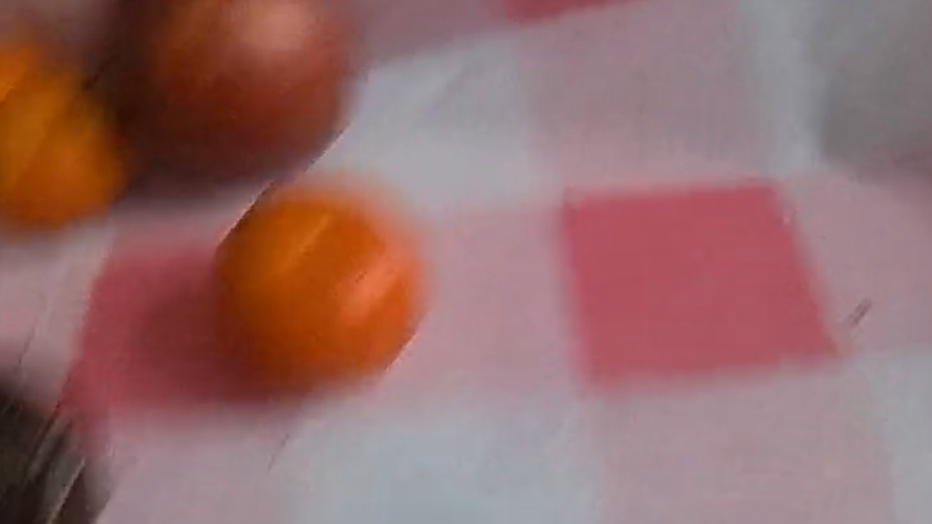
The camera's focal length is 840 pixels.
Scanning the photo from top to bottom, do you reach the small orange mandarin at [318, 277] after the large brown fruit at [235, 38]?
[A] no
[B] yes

[B] yes

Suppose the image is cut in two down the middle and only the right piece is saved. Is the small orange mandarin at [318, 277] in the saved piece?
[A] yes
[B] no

[B] no

